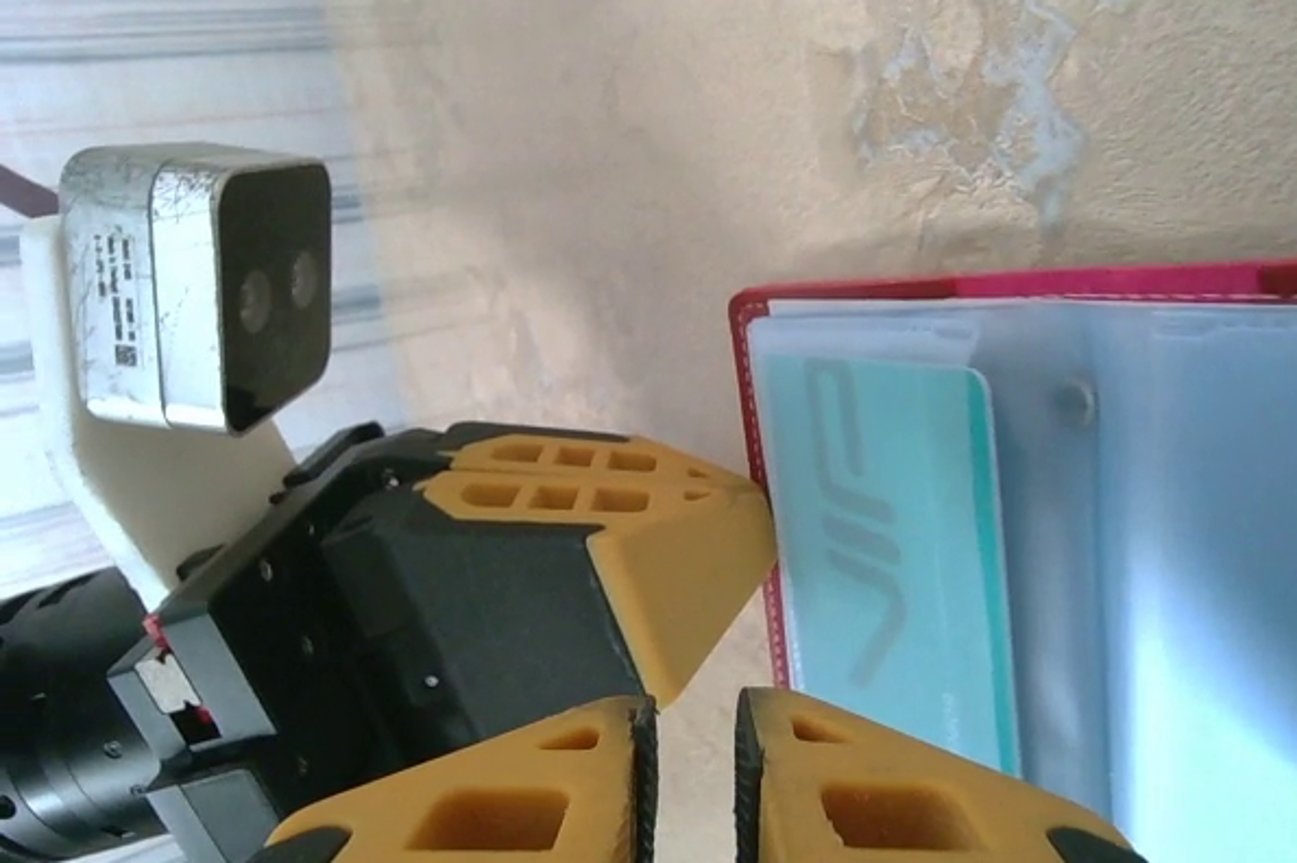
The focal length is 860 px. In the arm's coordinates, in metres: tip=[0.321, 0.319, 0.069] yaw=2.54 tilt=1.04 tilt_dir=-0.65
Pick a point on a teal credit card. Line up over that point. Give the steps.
Teal credit card: at (879, 447)
Going straight down, the gripper lands at: (1007, 600)
Offset right in the picture ≈ -0.024 m
Offset up in the picture ≈ 0.014 m
Picture right, in the arm's axes = (cos(yaw), sin(yaw)) = (cos(2.54), sin(2.54)) = (-0.824, 0.566)
Picture up, in the arm's axes = (-sin(yaw), cos(yaw)) = (-0.566, -0.824)
Move = offset right * picture right + offset up * picture up = -0.024 * (-0.824, 0.566) + 0.014 * (-0.566, -0.824) = (0.012, -0.025) m
New position = tip + move = (0.321, 0.319) + (0.012, -0.025) = (0.333, 0.294) m
Length of the move = sqrt(0.012^2 + (-0.025)^2) = 0.028 m
Lined up to begin with (within 0.02 m)? 0.028 >= 0.02, so no
